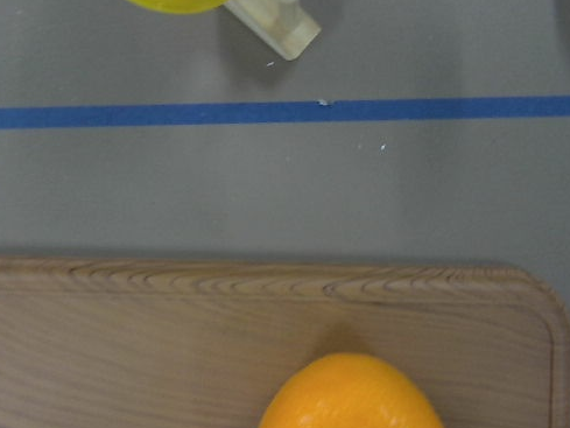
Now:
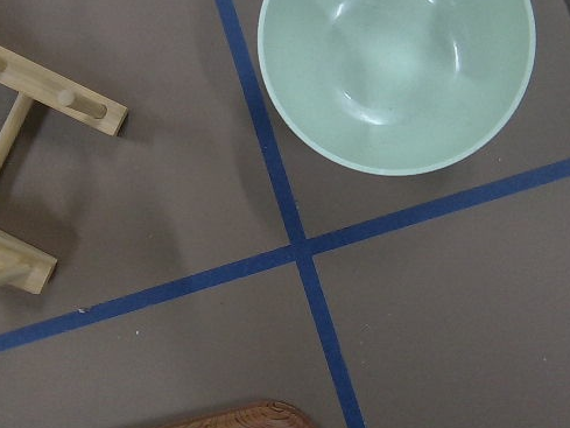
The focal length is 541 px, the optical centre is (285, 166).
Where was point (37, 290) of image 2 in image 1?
[295, 55]
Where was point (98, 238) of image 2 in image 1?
[365, 22]
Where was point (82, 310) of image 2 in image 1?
[322, 102]
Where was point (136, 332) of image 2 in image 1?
[381, 147]
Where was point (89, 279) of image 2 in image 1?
[340, 67]
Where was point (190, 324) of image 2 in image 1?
[448, 155]
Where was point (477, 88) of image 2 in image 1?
out of view
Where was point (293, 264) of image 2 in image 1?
out of view
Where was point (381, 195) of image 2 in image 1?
out of view
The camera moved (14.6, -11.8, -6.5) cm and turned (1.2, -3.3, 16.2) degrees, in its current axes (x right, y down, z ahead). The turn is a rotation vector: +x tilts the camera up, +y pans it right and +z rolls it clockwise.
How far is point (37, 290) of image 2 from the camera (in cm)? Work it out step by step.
In image 1: (295, 55)
Lens distortion: small
Without the rotation = (295, 55) rotated by (-1.2, 3.3, -16.2) degrees = (296, 64)
Disparity in x = 296 - 37 = 259 px
Pixels from centre = 296 - 285 = 11 px
Depth = (focal length * move right - pixels from centre * move ahead) / disparity = (541 * 14.6 - 11 * (-6.5)) / 259 = (7898.6 - (-71.5)) / 259 = 7970.1 / 259 = 30.8 cm
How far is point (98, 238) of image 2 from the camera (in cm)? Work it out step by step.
In image 1: (365, 22)
Lens distortion: small
Without the rotation = (365, 22) rotated by (-1.2, 3.3, -16.2) degrees = (354, 12)
Disparity in x = 354 - 98 = 256 px
Pixels from centre = 354 - 285 = 69 px
Depth = (focal length * move right - pixels from centre * move ahead) / disparity = (541 * 14.6 - 69 * (-6.5)) / 256 = (7898.6 - (-448.5)) / 256 = 8347.1 / 256 = 32.6 cm
